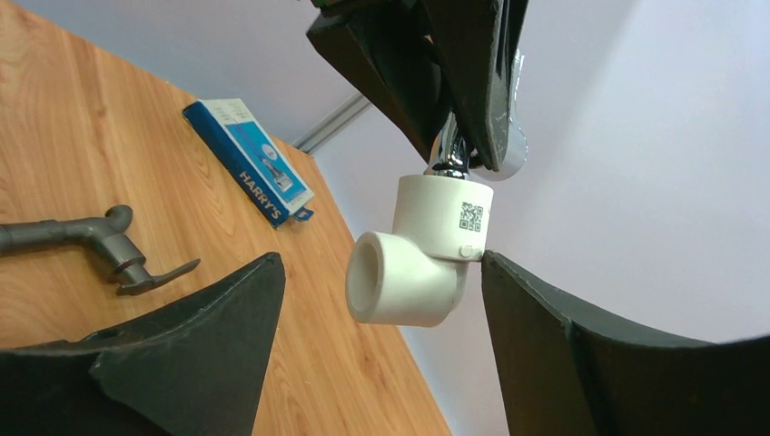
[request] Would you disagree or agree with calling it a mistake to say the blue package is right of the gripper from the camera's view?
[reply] Agree.
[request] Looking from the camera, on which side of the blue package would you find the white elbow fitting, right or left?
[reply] Right.
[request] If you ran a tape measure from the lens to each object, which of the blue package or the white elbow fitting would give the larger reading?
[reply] The blue package.
